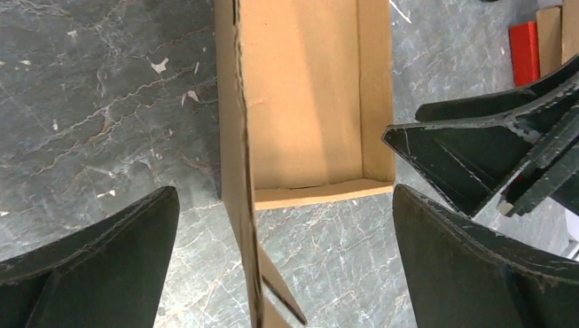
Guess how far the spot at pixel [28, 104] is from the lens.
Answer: Roughly 18 cm.
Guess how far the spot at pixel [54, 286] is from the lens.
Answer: Roughly 7 cm.
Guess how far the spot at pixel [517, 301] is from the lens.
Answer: Roughly 7 cm.
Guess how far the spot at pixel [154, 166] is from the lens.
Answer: Roughly 22 cm.
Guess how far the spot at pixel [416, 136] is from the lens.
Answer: Roughly 25 cm.
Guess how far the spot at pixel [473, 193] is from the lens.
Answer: Roughly 24 cm.
